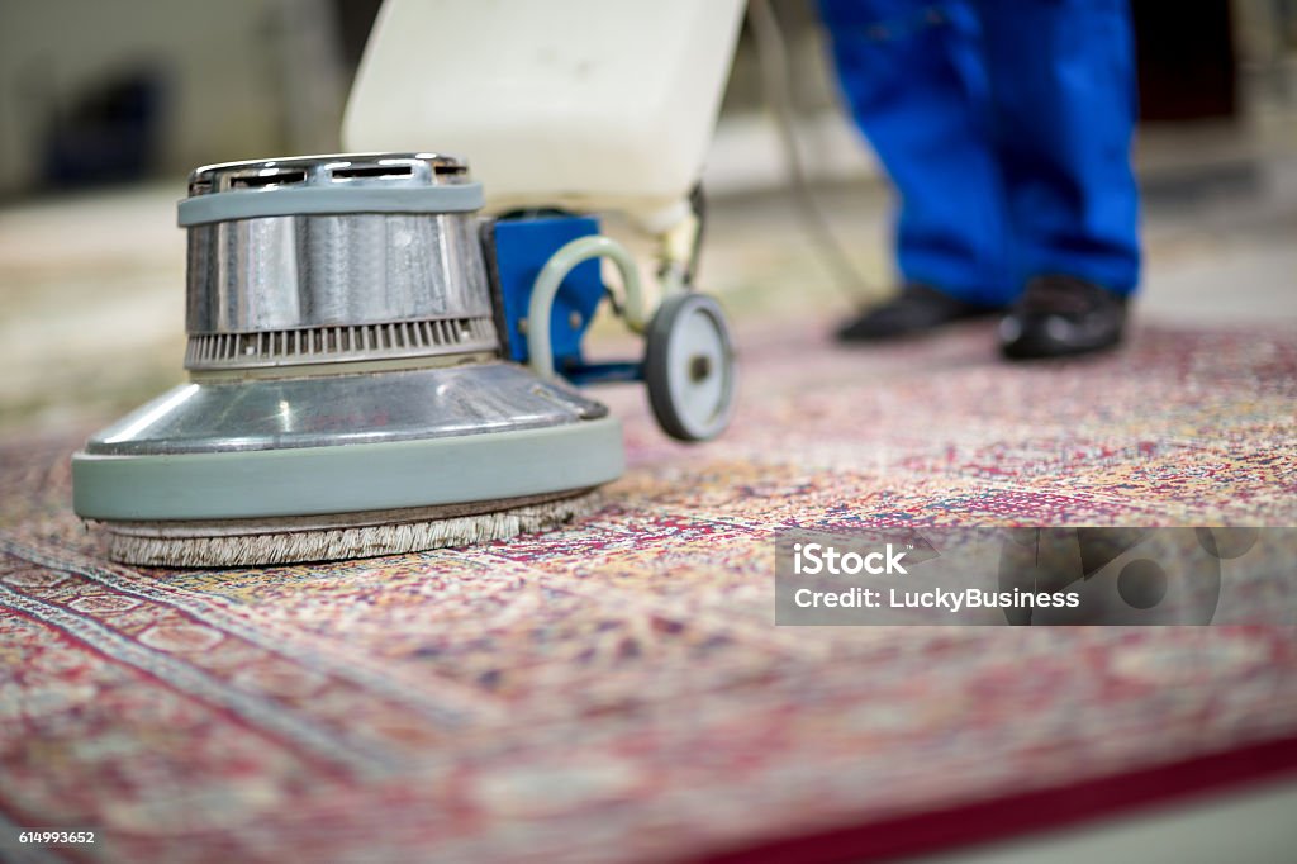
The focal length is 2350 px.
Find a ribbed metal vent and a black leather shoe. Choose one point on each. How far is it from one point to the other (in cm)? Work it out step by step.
Ribbed metal vent: pixel (340, 343), depth ≈ 179.7 cm
Black leather shoe: pixel (910, 316), depth ≈ 291.5 cm
Gap across the image ≈ 56.4 cm
Depth gap = 291.5 − 179.7 = 111.8 cm
Total distance = √(gap across the image² + depth gap²) = √(56.4² + 111.8²) = 125.2 cm
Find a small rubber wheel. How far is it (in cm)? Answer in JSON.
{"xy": [690, 368], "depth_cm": 200.7}
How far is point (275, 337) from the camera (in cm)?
180.3
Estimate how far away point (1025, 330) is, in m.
2.517
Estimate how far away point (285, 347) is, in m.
1.794
